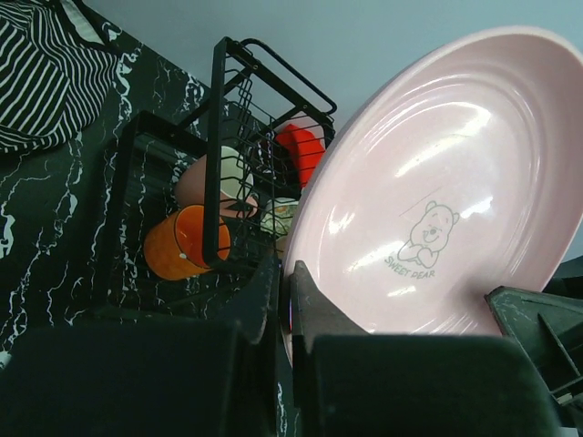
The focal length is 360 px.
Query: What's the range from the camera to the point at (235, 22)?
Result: Approx. 59.5cm
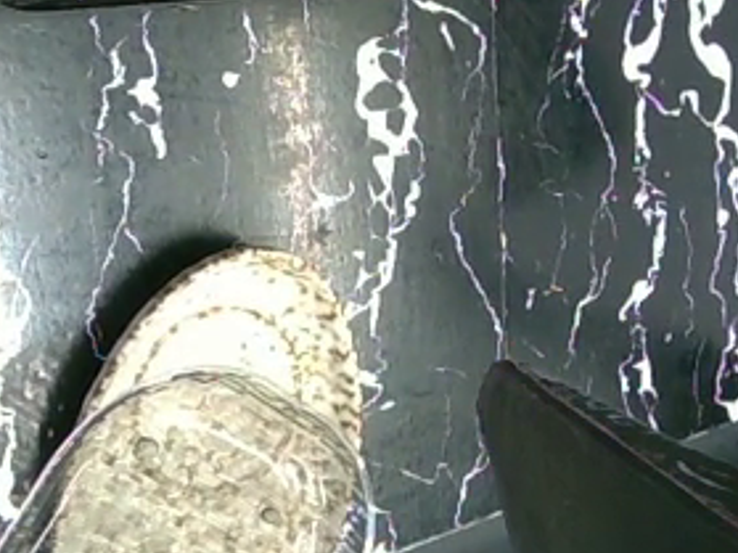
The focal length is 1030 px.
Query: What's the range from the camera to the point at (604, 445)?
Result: Approx. 11.5cm
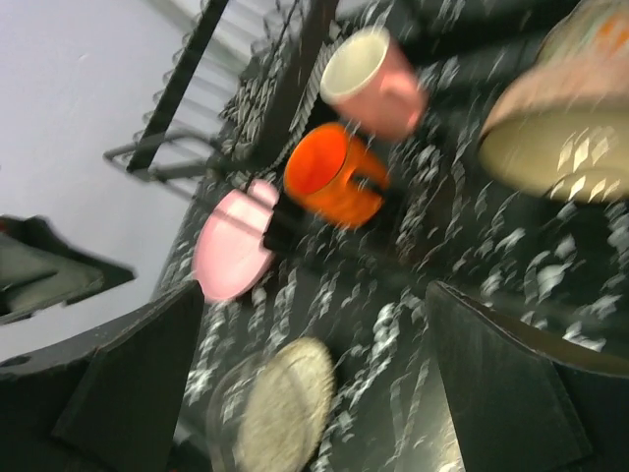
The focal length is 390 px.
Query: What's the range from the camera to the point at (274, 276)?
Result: Approx. 54.7cm
